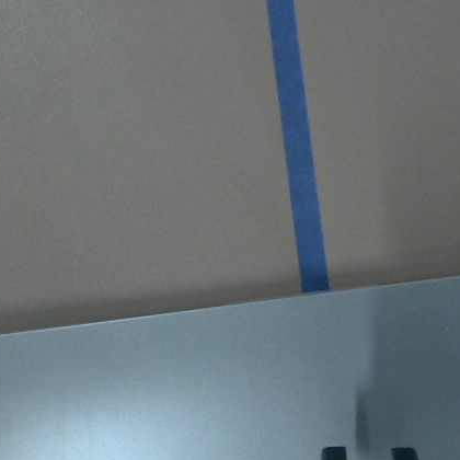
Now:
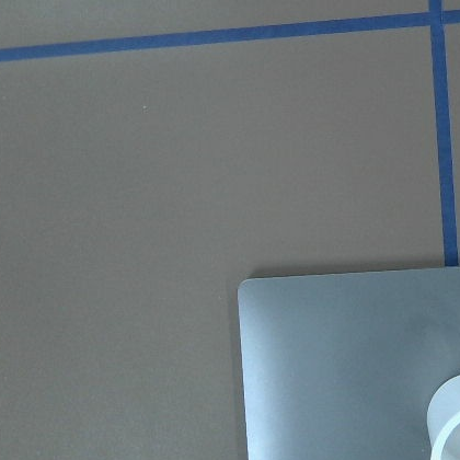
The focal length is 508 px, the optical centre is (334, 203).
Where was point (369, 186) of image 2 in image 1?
[153, 145]
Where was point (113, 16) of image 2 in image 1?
out of view
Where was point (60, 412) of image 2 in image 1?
out of view
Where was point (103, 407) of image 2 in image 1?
out of view
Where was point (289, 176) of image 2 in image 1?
[2, 138]
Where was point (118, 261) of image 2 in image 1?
out of view
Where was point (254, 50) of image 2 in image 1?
out of view
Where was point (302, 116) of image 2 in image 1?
[22, 22]
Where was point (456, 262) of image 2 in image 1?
[329, 282]
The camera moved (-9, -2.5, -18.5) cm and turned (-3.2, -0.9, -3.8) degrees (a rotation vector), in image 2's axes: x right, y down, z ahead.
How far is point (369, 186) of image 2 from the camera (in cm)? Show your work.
Match in image 1: (153, 145)
Lens distortion: small
With the camera's turn undone = (153, 145) rotated by (3.2, 0.9, 3.8) degrees = (166, 105)
Disparity in x = 166 - 369 = -203 px
Pixels from centre = 166 - 334 = -168 px
Depth = (focal length * move right - pixels from centre * move ahead) / disparity = (508 * (-9) - (-168) * (-18.5)) / (-203) = (-4572 - 3108) / (-203) = -7680 / (-203) = 37.8 cm
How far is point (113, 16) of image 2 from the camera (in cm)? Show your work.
Match in image 1: out of view, so can't triangulate
Estimated depth: about 38.9 cm
